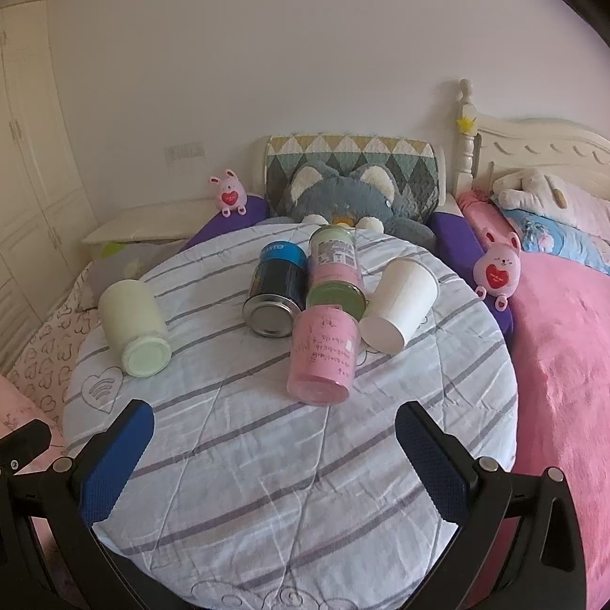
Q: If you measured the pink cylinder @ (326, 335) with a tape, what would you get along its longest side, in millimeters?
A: Approximately 89 mm.
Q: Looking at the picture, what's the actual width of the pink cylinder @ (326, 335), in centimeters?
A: Maybe 6 cm.
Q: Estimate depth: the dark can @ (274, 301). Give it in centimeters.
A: The dark can @ (274, 301) sits about 29 cm away.
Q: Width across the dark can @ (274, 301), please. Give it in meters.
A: I'd put it at 0.06 m.
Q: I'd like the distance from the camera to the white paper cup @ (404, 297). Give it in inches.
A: Looks like 10 in.
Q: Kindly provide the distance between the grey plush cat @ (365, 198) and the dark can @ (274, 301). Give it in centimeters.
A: I get 74 cm.
